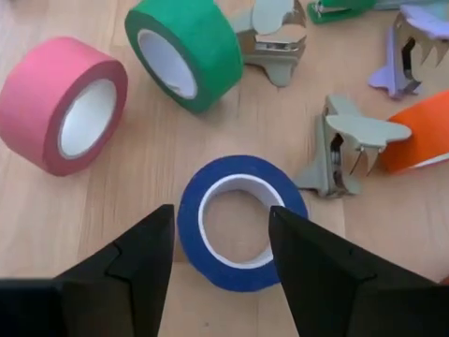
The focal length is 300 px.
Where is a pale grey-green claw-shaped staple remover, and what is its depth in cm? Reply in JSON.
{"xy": [346, 130], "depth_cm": 13.3}
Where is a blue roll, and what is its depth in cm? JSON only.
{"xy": [247, 173], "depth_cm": 14.7}
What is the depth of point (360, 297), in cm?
5.7
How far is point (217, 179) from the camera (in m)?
0.146
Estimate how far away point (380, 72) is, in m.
0.188
